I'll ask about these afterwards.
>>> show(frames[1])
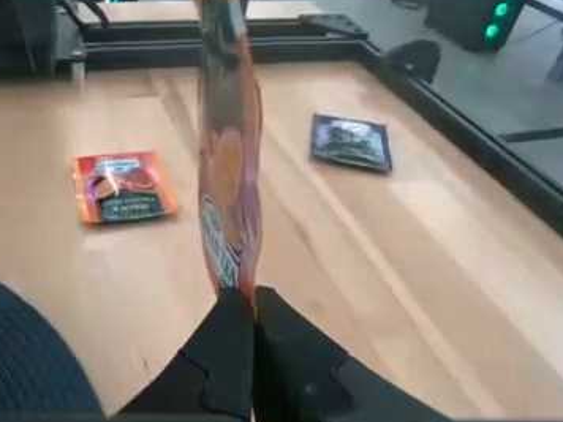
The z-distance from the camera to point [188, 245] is 0.320 m.
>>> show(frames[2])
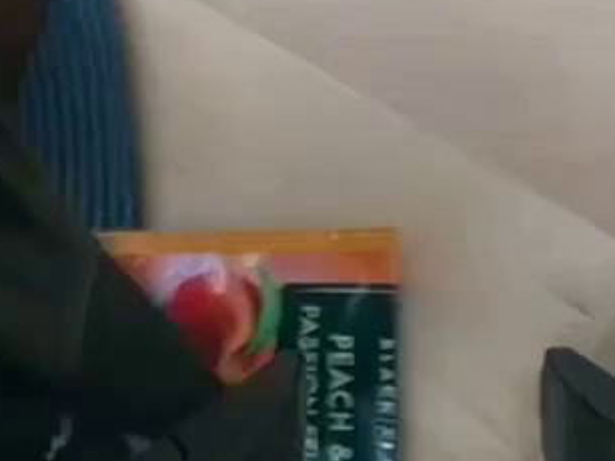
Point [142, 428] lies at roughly 0.103 m from the camera.
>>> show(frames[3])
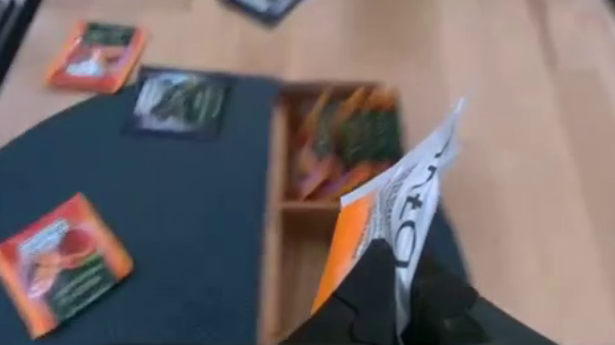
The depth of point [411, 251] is 0.092 m.
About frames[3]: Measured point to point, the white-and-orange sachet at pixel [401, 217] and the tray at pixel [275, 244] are 0.159 m apart.
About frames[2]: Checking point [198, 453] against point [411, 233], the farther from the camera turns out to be point [411, 233].
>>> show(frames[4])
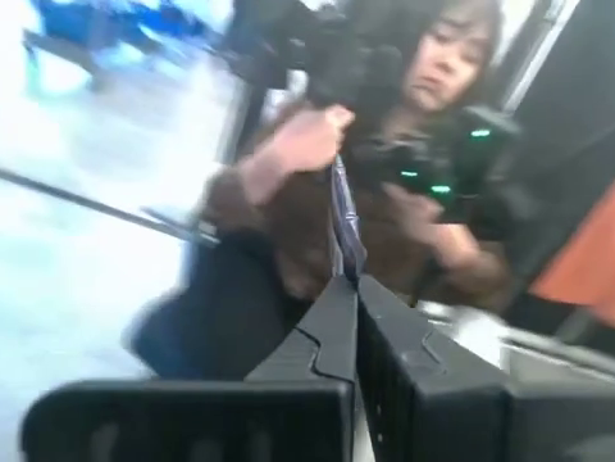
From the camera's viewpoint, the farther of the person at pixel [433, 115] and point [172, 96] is point [172, 96].
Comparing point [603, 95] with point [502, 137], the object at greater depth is point [603, 95].
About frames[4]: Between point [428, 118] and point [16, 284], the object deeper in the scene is point [16, 284].
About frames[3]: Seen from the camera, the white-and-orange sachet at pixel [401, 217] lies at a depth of 0.102 m.
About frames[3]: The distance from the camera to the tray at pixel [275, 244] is 0.253 m.
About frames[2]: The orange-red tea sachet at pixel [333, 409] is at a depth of 0.119 m.
